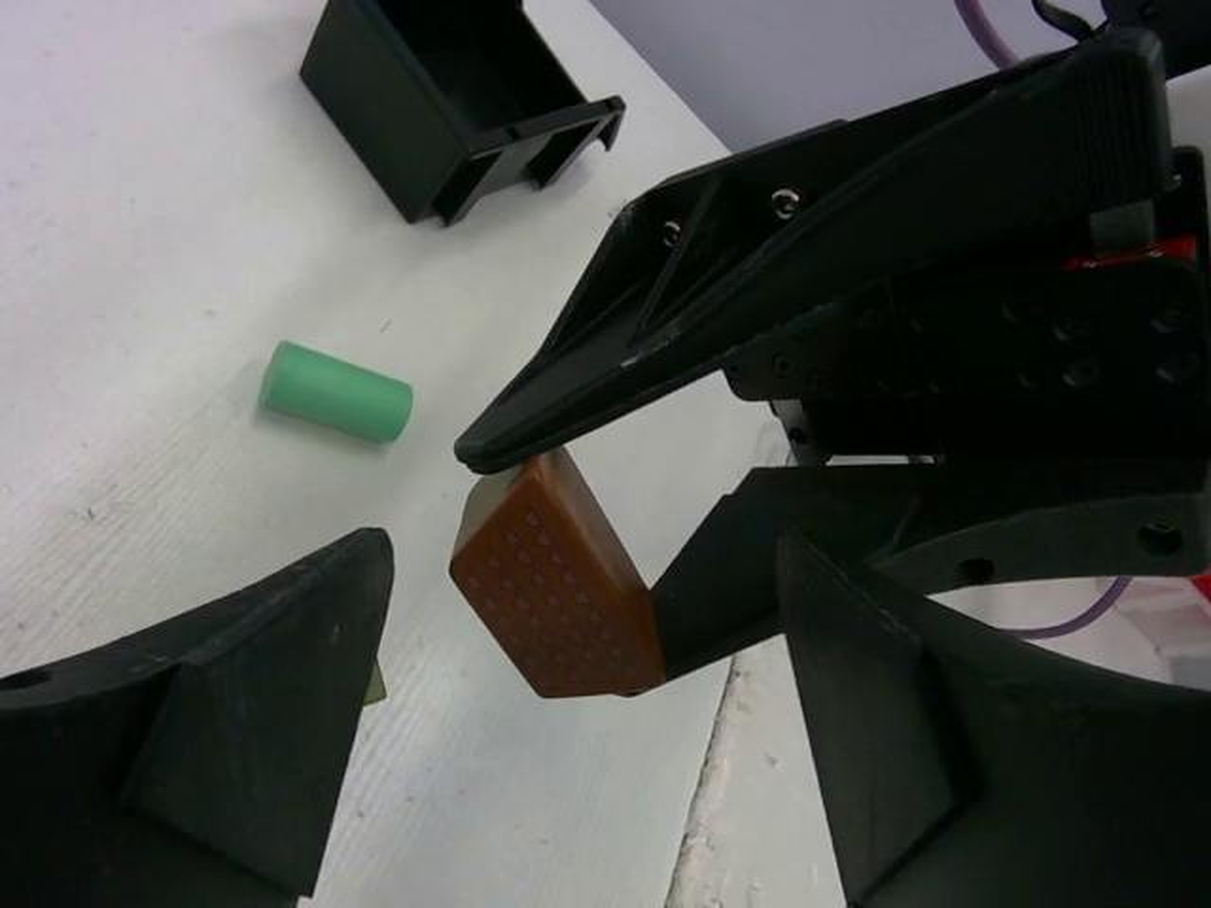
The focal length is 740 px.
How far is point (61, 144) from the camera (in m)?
0.313
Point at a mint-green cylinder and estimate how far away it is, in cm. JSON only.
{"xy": [337, 394], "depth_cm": 32.3}
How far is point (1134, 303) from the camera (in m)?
0.135
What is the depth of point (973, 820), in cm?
7.0
